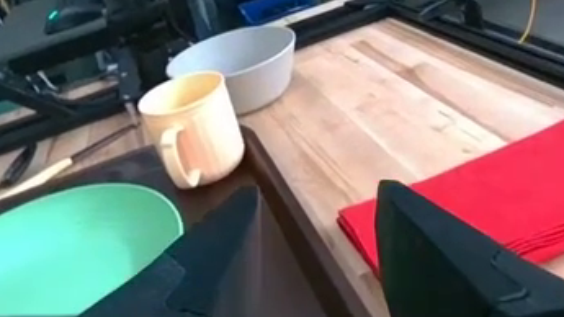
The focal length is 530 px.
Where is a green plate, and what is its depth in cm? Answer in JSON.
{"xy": [46, 258], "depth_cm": 47.3}
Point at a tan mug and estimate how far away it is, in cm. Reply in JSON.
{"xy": [187, 113], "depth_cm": 47.5}
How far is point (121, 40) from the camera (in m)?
0.734
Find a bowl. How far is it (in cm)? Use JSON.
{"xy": [234, 46], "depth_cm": 73.9}
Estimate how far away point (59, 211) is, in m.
0.495
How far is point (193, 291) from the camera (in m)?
0.063
